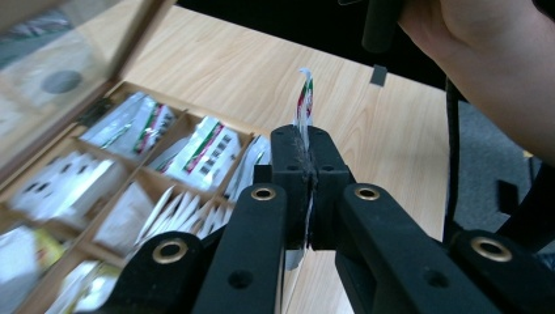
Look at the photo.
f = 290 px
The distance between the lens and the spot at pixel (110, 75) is 27 centimeters.
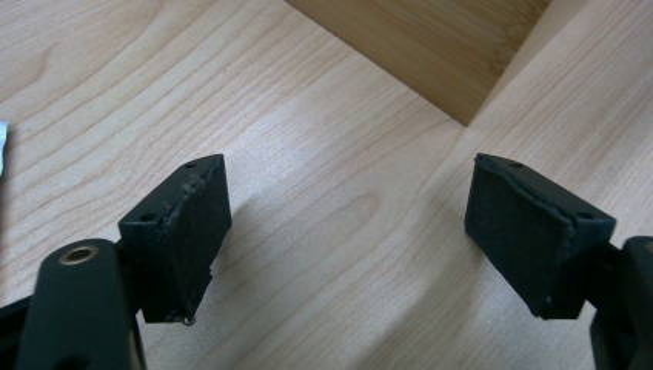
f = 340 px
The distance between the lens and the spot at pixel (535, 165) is 11 centimeters.
